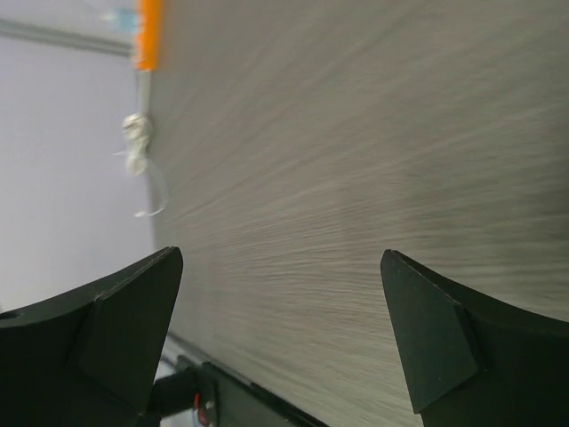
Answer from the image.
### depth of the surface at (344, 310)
264 mm

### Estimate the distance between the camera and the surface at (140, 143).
796 mm

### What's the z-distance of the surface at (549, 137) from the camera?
144 mm

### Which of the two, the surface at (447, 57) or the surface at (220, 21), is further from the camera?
the surface at (220, 21)

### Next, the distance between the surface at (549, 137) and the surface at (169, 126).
590 mm

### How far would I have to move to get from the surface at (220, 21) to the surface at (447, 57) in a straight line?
314 mm

